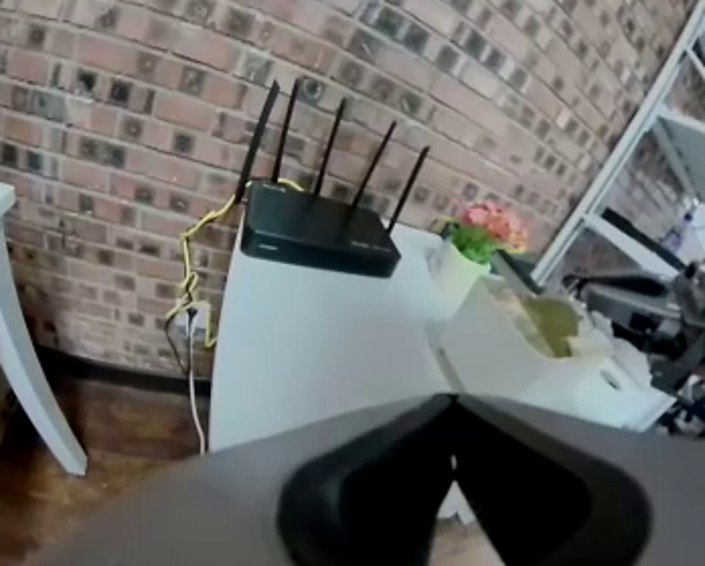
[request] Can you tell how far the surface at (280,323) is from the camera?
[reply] Depth: 36.1 centimetres.
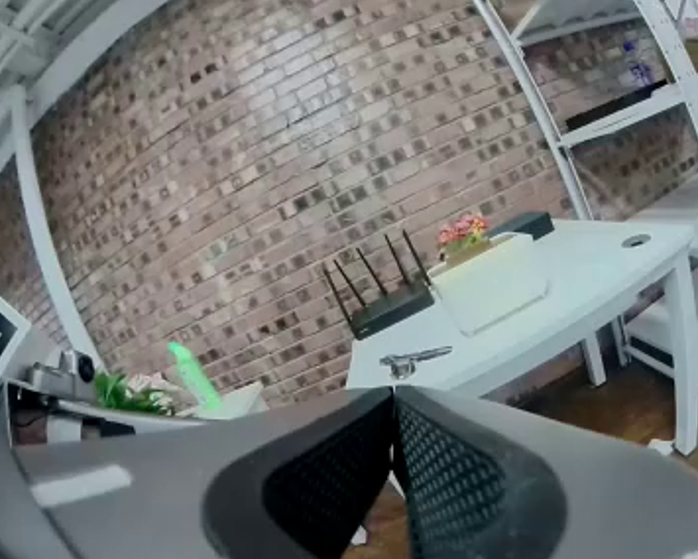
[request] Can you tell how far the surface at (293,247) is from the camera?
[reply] Depth: 106.7 centimetres.
